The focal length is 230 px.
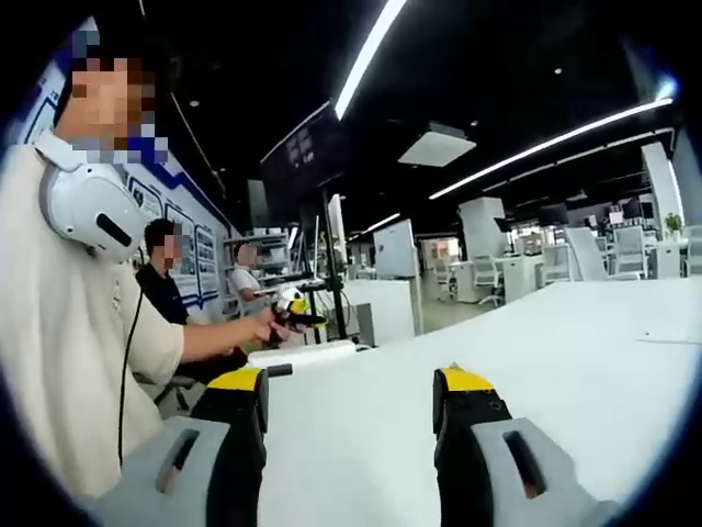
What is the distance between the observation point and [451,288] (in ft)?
14.737

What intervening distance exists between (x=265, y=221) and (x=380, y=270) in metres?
1.923

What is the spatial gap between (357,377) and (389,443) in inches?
6.57

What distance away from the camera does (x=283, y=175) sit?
1.021 m

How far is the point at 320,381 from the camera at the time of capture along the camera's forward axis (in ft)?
1.096

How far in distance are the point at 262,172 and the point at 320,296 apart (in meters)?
1.069

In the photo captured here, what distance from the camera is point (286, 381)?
0.338 metres

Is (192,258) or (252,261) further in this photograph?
(192,258)

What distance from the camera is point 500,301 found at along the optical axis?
10.760 feet

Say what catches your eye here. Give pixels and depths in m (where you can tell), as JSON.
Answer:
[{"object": "person", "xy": [65, 329]}, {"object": "long white bar", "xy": [313, 351], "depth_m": 0.444}, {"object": "bare table", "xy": [572, 362]}]

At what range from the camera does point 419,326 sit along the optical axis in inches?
94.17

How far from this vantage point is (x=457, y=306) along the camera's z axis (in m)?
3.821

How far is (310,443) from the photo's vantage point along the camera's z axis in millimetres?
186

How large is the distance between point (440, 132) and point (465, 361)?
305.1 cm

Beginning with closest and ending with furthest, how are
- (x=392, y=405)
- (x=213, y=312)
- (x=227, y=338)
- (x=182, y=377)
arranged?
(x=392, y=405)
(x=227, y=338)
(x=182, y=377)
(x=213, y=312)

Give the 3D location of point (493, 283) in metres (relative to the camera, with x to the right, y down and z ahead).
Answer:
(2.233, 0.268, 3.119)

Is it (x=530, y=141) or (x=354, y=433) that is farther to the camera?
(x=530, y=141)

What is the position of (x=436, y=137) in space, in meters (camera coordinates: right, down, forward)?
(1.141, -1.714, 2.582)
